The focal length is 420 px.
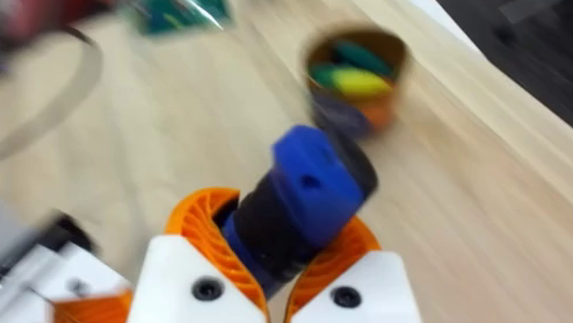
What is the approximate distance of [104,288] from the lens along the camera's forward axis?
0.28m

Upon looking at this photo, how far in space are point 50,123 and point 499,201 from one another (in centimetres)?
61.8

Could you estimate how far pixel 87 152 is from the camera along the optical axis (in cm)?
58.2

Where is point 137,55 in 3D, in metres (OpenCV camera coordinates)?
(-0.246, -0.175, 0.693)

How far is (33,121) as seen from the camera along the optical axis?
2.039 feet

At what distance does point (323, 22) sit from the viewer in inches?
27.59

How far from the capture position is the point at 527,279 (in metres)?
0.45

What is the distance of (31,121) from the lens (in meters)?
0.62

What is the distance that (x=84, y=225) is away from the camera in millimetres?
515

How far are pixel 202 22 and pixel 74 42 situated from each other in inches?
8.83

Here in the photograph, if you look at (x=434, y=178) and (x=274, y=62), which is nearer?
(x=434, y=178)

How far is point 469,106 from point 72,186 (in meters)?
0.55

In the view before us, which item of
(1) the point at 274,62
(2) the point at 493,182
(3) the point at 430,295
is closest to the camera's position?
(3) the point at 430,295

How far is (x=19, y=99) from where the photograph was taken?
2.134 feet

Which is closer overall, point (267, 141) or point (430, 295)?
point (430, 295)

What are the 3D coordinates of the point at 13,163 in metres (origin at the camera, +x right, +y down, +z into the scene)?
(-0.383, 0.002, 0.578)

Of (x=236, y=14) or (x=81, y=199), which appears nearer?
(x=81, y=199)

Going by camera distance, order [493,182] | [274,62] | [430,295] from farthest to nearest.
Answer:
[274,62], [493,182], [430,295]

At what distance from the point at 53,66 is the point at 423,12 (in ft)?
2.02

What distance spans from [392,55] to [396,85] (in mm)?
43

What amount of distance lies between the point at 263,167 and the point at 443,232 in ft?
0.75

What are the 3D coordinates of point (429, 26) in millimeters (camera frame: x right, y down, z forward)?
(229, -216, 694)

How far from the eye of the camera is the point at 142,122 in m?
0.61
